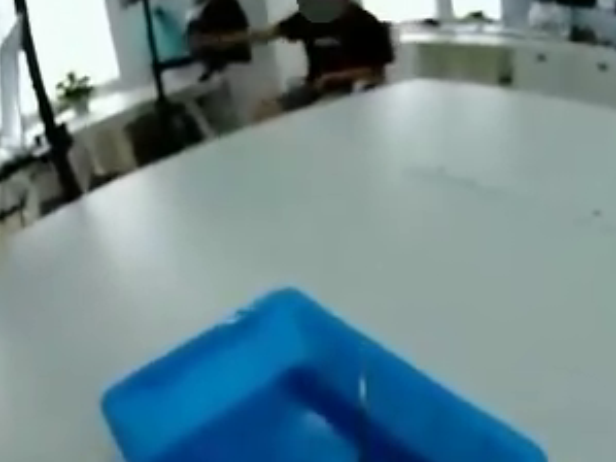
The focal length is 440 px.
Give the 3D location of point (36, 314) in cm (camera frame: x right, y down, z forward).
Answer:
(-28.1, 7.4, 38.0)

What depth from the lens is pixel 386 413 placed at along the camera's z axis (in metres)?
0.194

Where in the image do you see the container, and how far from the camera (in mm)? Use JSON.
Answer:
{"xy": [250, 423], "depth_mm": 222}

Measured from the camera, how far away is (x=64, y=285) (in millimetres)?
421

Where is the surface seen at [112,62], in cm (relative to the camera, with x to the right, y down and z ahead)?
(-191.0, -166.8, 372.9)

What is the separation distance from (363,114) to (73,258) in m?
0.587

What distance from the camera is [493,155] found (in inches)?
21.28

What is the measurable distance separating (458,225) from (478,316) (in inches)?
5.18

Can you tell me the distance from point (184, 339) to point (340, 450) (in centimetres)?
15.5

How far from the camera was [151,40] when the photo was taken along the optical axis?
5.448ft

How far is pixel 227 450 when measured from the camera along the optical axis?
8.22 inches

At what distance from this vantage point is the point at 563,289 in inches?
10.99

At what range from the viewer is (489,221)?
384mm

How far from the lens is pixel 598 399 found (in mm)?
190

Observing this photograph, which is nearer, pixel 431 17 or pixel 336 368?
pixel 336 368

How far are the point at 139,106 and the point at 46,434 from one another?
6.727 feet

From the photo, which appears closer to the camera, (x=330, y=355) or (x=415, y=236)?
(x=330, y=355)

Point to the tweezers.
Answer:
(365, 432)

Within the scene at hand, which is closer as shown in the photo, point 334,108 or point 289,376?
point 289,376
